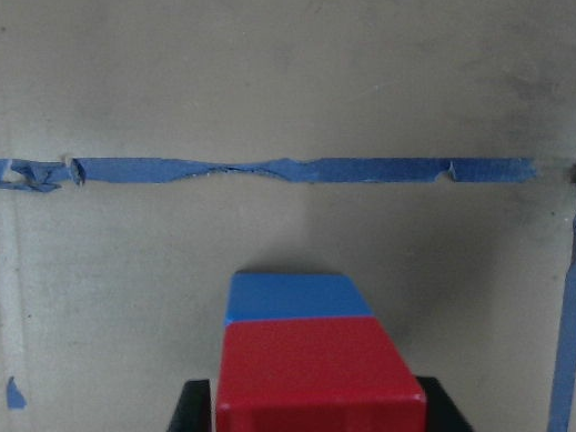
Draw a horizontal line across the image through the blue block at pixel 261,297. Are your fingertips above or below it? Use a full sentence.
In the image, the fingertips are below the blue block at pixel 261,297.

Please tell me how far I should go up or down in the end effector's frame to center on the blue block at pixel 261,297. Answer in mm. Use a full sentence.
The TCP, moving up or down in the gripper frame to center on the blue block at pixel 261,297, needs to go 26 mm up.

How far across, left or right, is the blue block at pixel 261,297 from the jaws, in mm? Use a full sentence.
The arm's lateral step to align the jaws with the blue block at pixel 261,297 is 16 mm left.

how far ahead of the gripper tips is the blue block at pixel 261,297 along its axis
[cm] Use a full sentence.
The forward offset of the blue block at pixel 261,297 from the gripper's fingertips along the gripper's pointing direction is 2.9 cm.

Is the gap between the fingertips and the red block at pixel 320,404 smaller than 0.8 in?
no

